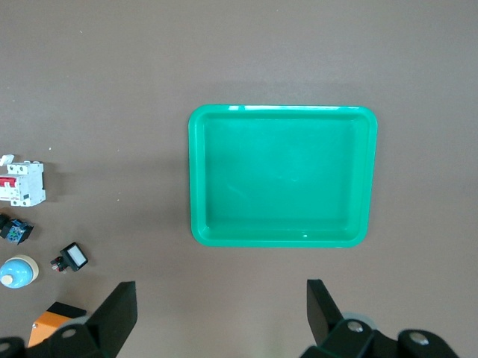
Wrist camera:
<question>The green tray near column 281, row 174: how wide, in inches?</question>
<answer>12.9 inches</answer>
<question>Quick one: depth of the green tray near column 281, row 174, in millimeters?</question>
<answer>547 millimeters</answer>
